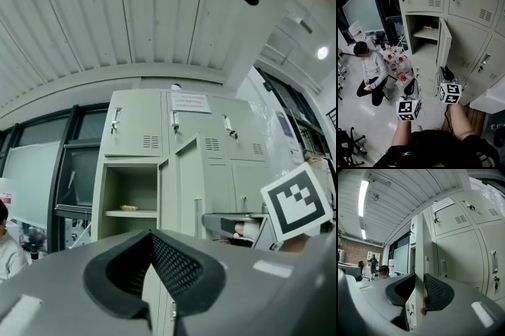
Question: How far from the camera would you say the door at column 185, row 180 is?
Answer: About 33.2 centimeters

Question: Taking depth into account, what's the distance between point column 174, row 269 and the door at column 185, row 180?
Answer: About 26.8 centimeters

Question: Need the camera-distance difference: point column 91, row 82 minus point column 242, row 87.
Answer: About -20.5 centimeters

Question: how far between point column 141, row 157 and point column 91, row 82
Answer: About 157.4 centimeters

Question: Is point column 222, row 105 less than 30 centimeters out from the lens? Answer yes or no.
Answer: No

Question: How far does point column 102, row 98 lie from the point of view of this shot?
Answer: About 140.1 centimeters

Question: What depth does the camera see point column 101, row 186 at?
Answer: About 44.0 centimeters

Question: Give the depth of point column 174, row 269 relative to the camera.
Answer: About 7.0 centimeters

